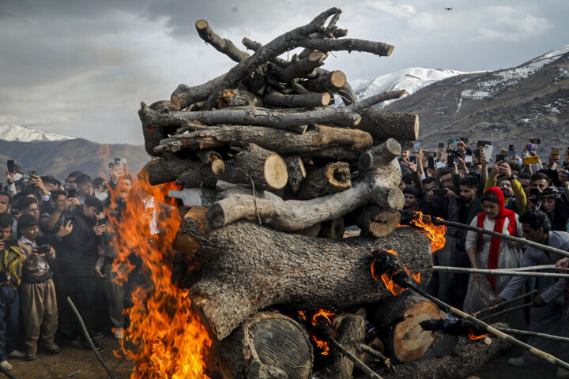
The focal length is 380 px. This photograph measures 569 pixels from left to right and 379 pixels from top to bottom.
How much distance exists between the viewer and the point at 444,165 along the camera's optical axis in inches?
332

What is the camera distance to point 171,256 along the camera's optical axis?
5383 millimetres

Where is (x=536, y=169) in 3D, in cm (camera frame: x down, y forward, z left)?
(-44, 839, -557)

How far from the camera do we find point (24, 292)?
657 centimetres

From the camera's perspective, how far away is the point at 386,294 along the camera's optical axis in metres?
5.17

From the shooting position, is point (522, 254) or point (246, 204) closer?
point (246, 204)

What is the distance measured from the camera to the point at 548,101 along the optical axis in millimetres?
38250

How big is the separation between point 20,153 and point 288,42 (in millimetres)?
43800

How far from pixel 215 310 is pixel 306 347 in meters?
1.21

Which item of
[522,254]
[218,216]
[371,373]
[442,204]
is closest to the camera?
[371,373]

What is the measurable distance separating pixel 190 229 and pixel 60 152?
4334 centimetres

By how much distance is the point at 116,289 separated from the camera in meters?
7.35

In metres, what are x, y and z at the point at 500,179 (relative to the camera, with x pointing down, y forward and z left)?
(-0.17, 6.59, -3.74)

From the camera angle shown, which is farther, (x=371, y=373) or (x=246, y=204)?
(x=246, y=204)

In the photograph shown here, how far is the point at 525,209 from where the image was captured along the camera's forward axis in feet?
21.7

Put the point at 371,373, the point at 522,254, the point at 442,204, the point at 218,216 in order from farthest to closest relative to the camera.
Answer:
the point at 442,204 → the point at 522,254 → the point at 218,216 → the point at 371,373

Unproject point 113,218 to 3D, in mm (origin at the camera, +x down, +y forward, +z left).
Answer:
(544, 7180, 3227)

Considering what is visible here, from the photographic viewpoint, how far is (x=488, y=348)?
5344mm

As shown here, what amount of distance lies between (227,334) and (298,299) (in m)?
1.12

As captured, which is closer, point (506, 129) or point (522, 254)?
point (522, 254)

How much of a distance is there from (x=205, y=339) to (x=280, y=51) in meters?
3.95

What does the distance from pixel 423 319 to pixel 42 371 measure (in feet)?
19.5

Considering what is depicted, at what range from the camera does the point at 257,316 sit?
170 inches
